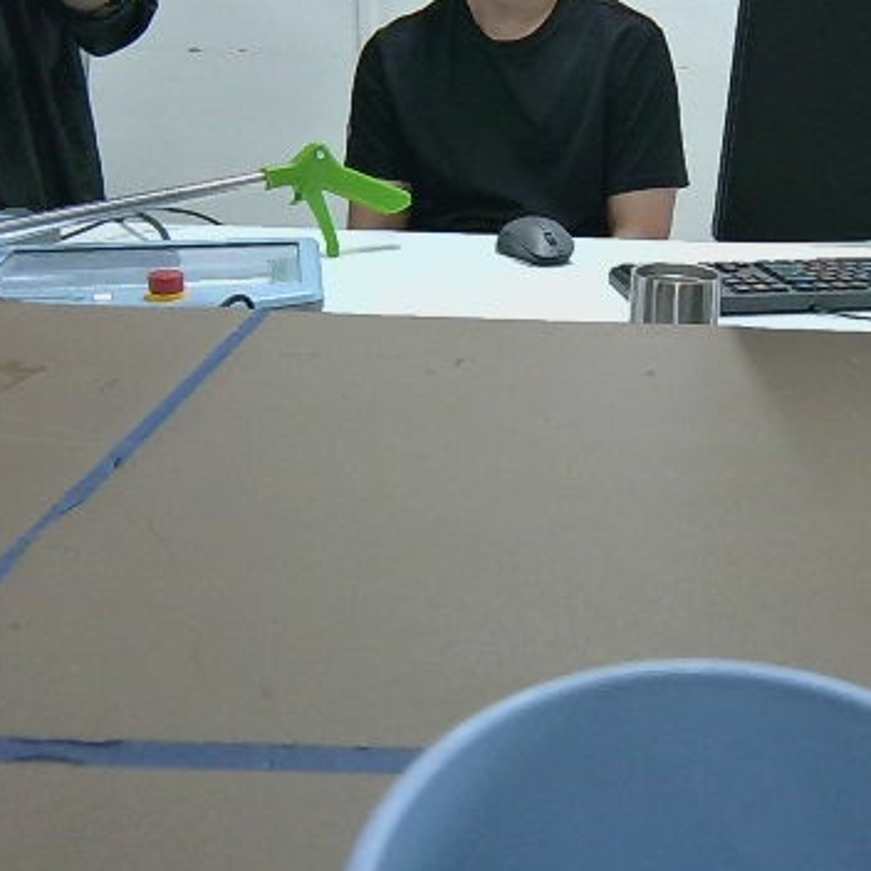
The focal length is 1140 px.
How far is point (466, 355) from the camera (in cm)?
60.9
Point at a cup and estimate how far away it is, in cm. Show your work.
Location: (679, 295)
Edge pixels: (629, 293), (718, 293)
Apparent span = 718 − 629 = 89 px
Real span ≈ 5.5 cm
Distance = focal length × real span / apparent span = 1140 × 5.5 / 89 = 70.4 cm
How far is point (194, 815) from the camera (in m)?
0.272
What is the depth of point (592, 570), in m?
0.395
